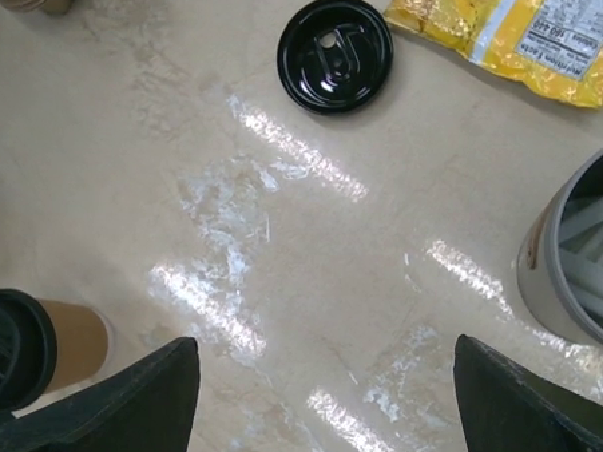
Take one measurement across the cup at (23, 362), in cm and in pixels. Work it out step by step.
Physical size ~ 7.8 cm
Edges: (12, 409), (38, 300)
Apparent size = sqrt((38 - 12)**2 + (409 - 300)**2) = 112 px
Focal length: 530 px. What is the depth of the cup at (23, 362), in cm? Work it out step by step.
Depth = focal length * physical size / apparent size = 530 * 7.8 / 112 = 36.9 cm
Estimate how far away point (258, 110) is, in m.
0.435
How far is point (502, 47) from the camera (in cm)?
36.7
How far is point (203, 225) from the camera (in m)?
0.441
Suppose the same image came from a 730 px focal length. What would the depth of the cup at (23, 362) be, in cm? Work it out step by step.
Depth = focal length * physical size / apparent size = 730 * 7.8 / 112 = 50.8 cm
